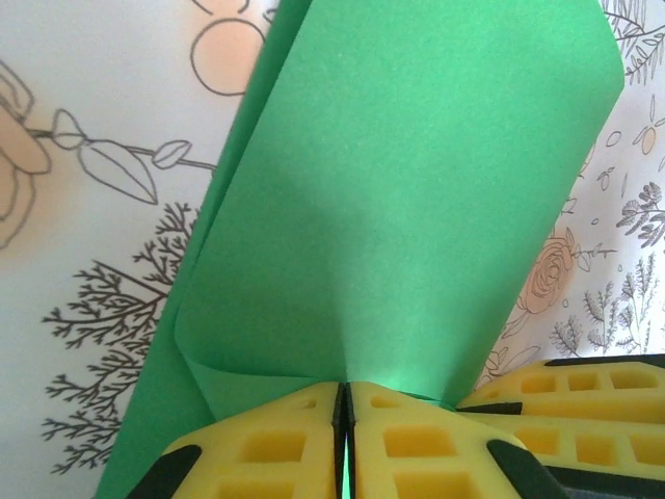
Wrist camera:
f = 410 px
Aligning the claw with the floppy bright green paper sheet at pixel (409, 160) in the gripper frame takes 1.3 centimetres right and 5.2 centimetres up.
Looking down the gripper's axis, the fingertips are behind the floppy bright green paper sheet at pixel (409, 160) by 1.5 centimetres.
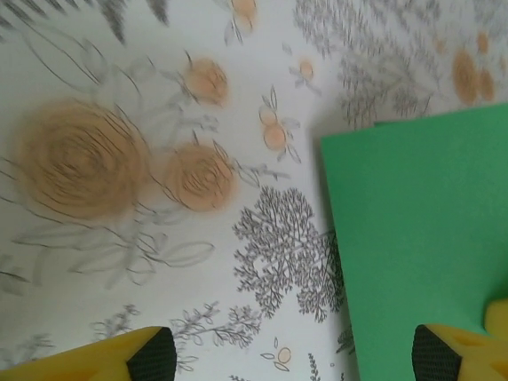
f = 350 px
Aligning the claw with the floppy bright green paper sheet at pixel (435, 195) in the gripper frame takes 6.8 centimetres right and 0.8 centimetres up.
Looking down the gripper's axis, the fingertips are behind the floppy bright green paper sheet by 8.1 centimetres.
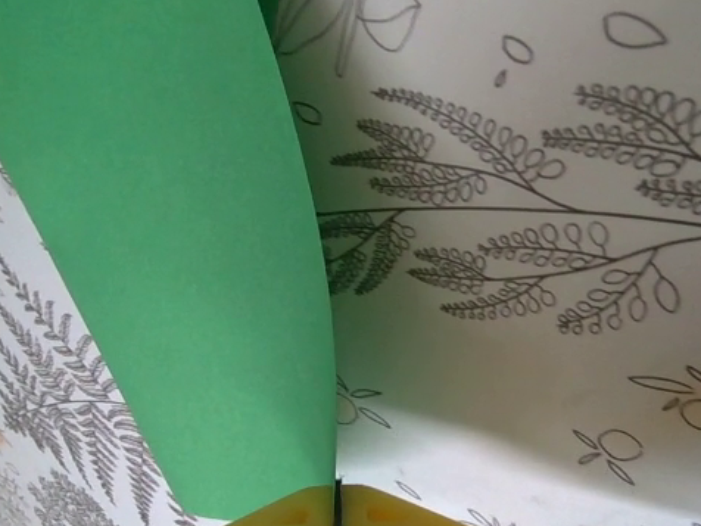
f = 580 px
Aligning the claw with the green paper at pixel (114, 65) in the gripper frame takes 4.1 centimetres left and 6.5 centimetres up.
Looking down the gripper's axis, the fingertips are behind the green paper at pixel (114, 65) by 4.4 centimetres.
